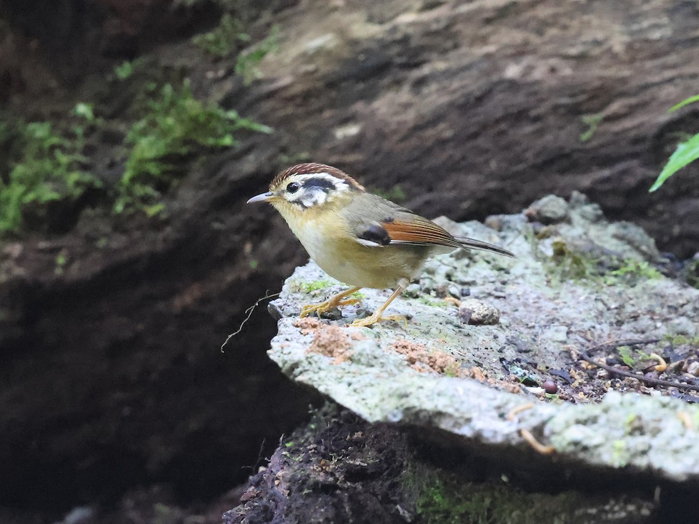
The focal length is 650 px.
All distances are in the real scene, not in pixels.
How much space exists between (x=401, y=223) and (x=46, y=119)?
138 inches

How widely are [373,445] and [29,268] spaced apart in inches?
133

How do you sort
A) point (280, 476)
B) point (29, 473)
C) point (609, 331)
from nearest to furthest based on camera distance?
point (280, 476), point (609, 331), point (29, 473)

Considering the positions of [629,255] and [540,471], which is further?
[629,255]

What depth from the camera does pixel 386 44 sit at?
4.93 metres

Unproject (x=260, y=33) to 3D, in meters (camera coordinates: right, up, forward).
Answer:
(-0.70, 1.79, 5.06)

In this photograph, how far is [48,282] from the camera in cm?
490

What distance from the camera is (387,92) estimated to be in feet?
16.2

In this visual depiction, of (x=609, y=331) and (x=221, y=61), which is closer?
(x=609, y=331)

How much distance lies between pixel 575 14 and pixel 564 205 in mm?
1445

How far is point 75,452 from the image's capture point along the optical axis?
18.6ft

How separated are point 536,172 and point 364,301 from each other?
204cm

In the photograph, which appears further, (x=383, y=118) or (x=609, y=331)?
(x=383, y=118)

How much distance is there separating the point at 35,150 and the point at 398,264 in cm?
350

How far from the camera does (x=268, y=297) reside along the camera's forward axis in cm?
401

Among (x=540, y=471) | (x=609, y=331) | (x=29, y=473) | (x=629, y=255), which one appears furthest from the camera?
(x=29, y=473)

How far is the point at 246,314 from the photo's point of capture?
465 centimetres

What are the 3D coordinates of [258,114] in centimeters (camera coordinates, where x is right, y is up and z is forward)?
(-69, 113, 492)

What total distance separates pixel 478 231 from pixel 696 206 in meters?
1.61

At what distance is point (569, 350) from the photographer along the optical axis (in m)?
3.40

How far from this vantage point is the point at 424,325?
10.6 ft

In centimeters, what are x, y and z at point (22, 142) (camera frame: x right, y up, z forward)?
(-272, 99, 531)

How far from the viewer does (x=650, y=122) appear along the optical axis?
188 inches
